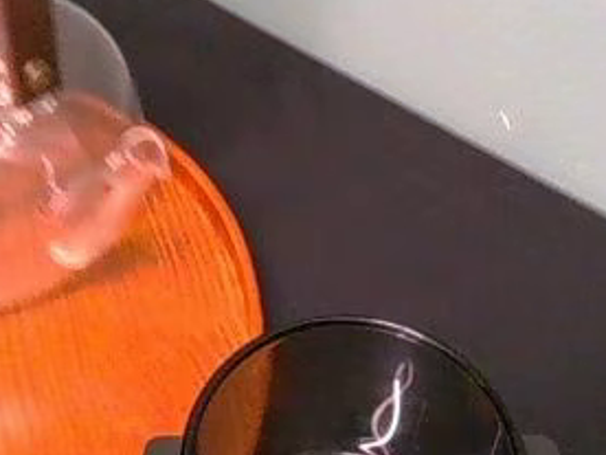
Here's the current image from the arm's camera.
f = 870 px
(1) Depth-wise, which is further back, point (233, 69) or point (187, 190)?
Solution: Point (233, 69).
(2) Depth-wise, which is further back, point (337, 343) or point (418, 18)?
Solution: Point (418, 18).
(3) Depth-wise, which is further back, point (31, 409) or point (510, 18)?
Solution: Point (510, 18).
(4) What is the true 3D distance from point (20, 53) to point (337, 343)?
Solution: 0.138 metres.
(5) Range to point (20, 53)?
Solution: 0.261 metres.
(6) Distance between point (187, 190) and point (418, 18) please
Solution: 0.142 metres.
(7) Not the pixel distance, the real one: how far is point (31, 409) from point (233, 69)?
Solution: 0.227 metres.
